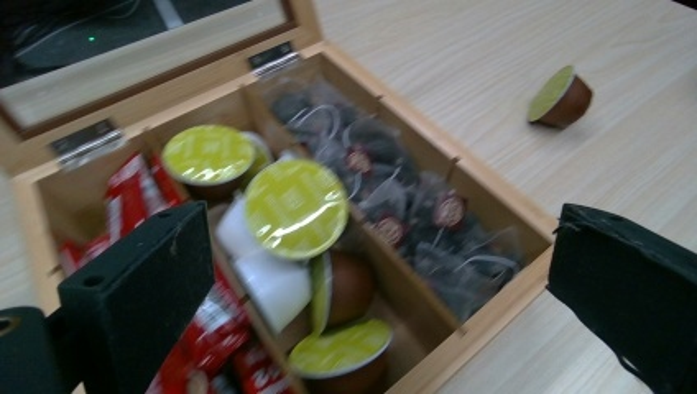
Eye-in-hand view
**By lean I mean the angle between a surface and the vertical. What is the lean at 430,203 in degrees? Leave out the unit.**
53

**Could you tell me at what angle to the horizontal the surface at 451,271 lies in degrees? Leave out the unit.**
10

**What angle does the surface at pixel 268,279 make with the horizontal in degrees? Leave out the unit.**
21

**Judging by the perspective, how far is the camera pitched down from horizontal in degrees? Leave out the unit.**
55

